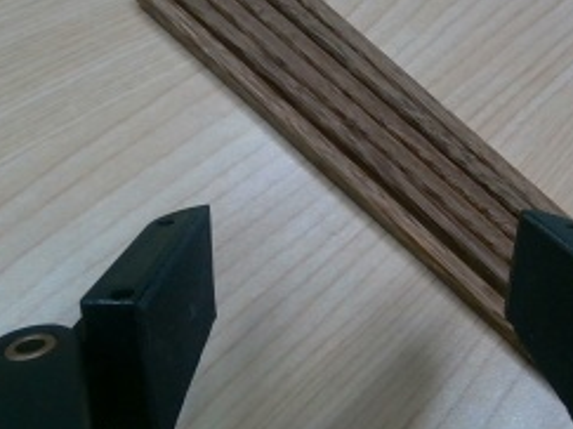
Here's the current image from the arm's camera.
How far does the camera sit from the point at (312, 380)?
0.115 metres.
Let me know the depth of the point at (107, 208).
0.132 metres.
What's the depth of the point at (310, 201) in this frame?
0.137 metres.
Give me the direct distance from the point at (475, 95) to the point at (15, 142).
0.134 metres.
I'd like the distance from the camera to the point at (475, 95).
0.160 metres.
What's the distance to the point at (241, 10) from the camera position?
0.163 metres.
